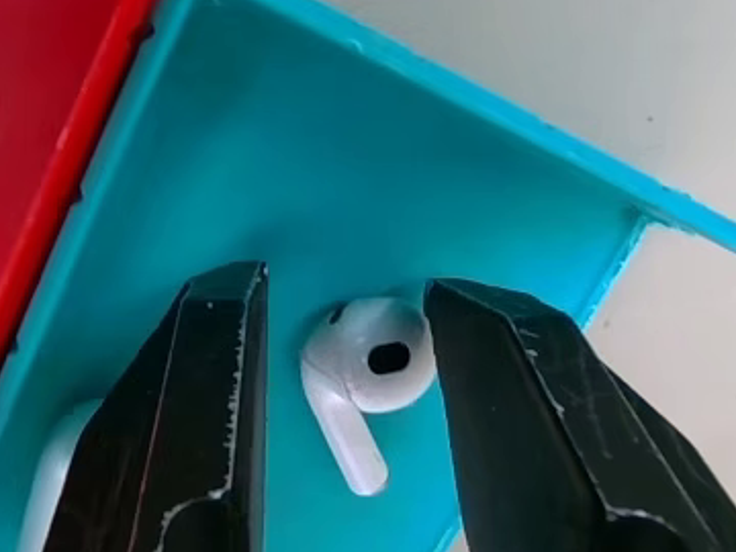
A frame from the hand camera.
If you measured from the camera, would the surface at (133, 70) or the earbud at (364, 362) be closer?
The surface at (133, 70)
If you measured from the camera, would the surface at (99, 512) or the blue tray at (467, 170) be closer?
The surface at (99, 512)
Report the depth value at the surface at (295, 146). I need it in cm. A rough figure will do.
10cm
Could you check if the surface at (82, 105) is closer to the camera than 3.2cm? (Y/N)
N
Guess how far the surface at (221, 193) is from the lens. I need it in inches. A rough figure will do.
4in
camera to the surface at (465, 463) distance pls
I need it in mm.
87mm
